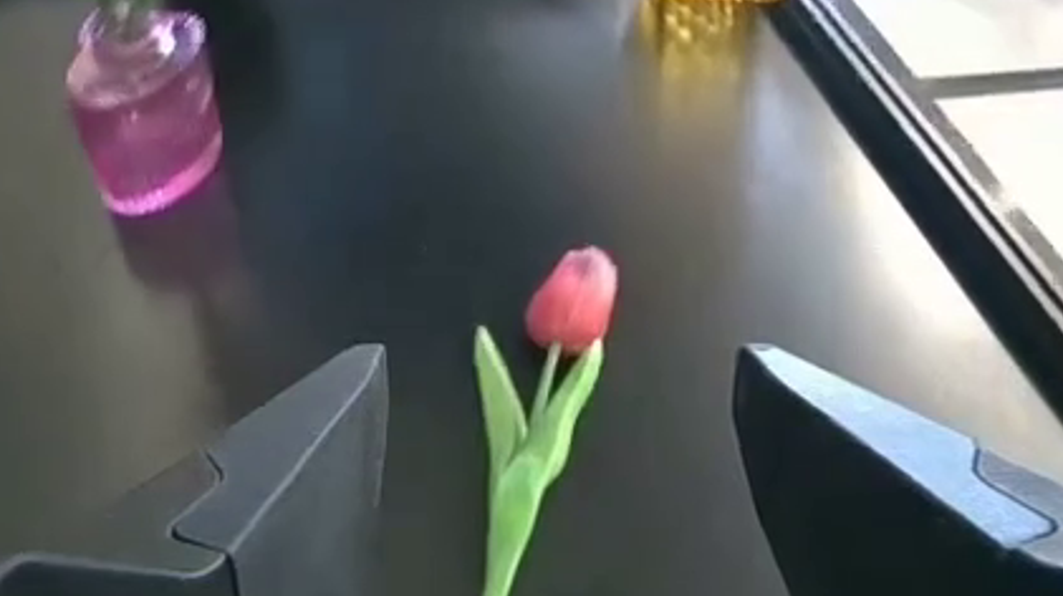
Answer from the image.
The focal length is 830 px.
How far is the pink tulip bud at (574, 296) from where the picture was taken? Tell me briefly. Somewhere near 33.9 cm.
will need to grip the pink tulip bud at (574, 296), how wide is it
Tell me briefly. 3.3 cm or so.
